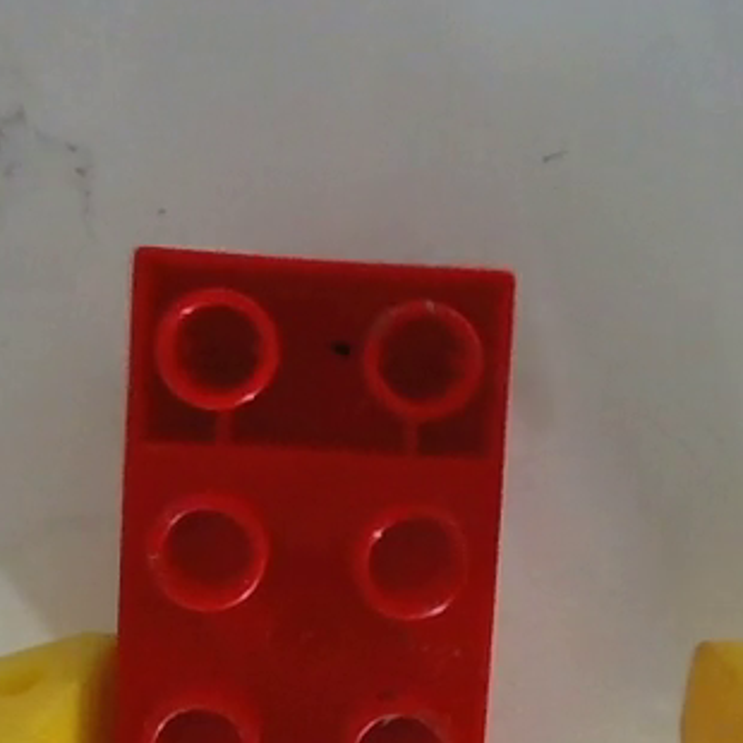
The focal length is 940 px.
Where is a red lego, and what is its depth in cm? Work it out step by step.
Position in the image: (319, 542)
Edge pixels: (118, 608), (491, 632)
Size in pixels = sqrt((491 - 118)^2 + (632 - 608)^2) = 374 px
True size ≈ 3.0 cm
Depth = focal length * true size / size in pixels = 940 * 3.0 / 374 = 7.5 cm
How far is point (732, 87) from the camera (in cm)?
9.7
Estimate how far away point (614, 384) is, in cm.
9.8
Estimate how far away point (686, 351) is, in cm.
9.9
